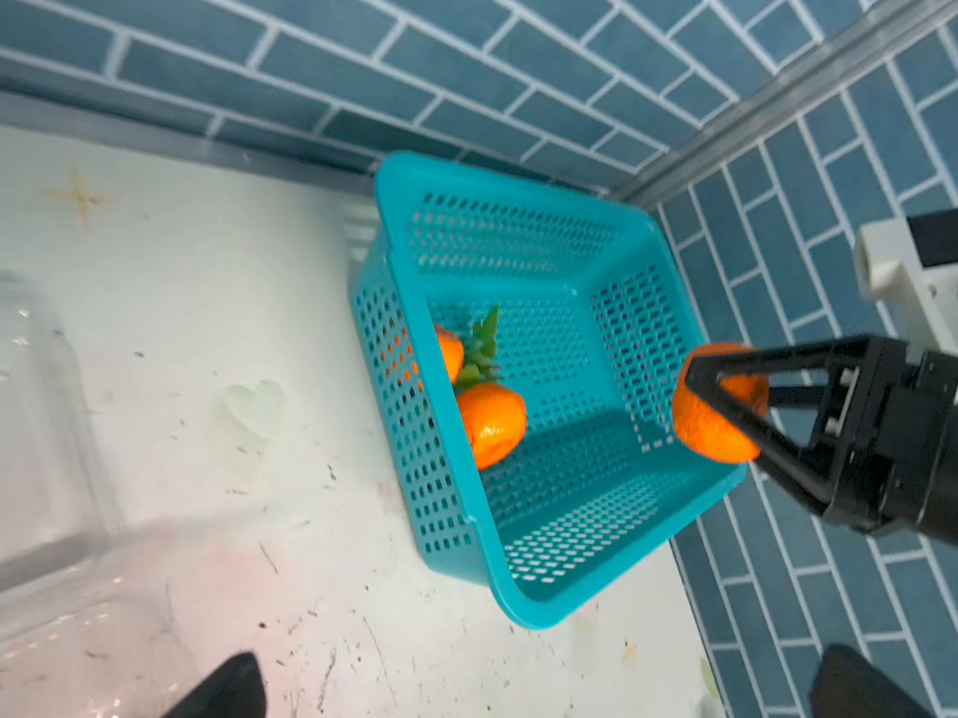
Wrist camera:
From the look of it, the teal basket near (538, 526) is 17.5 inches from the camera.
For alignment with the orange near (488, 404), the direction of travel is left.
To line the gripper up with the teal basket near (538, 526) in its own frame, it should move 0.1 inches to the left and 9.4 inches down.
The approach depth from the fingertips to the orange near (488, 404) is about 10.2 inches.
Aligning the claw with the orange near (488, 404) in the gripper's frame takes 1.4 inches to the left and 4.8 inches down.
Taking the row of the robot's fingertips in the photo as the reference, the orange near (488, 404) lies above it.
